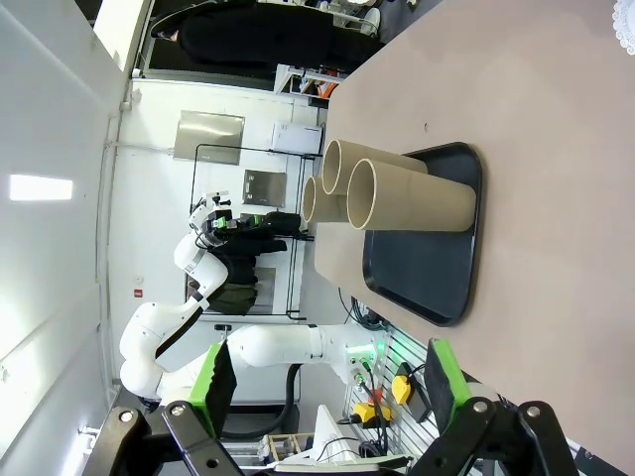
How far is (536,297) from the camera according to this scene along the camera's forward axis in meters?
0.339

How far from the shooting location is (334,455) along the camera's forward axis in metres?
1.016

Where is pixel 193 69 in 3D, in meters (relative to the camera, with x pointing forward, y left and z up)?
(3.986, 1.586, 2.260)

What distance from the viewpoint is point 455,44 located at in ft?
1.587

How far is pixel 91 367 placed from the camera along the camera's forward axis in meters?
3.308

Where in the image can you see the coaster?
(625, 25)

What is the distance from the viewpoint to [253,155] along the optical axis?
14.024 ft

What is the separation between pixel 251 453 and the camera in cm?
330.5

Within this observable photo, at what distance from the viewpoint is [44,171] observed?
7.127 ft

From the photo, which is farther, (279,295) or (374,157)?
(279,295)

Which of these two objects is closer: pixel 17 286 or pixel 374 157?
pixel 374 157

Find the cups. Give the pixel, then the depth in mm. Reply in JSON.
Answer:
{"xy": [412, 199], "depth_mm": 404}

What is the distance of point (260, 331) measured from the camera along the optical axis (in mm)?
907

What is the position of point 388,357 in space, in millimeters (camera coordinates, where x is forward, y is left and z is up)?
(922, -185, -292)

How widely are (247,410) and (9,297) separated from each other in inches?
145.96

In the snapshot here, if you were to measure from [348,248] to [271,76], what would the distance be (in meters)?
4.058

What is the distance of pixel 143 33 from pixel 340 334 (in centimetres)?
463.6

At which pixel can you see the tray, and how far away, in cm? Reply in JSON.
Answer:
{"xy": [437, 278], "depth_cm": 52.5}

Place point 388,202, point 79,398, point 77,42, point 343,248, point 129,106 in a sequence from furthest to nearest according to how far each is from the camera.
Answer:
point 129,106
point 79,398
point 77,42
point 343,248
point 388,202

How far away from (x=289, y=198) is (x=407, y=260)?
392.1cm
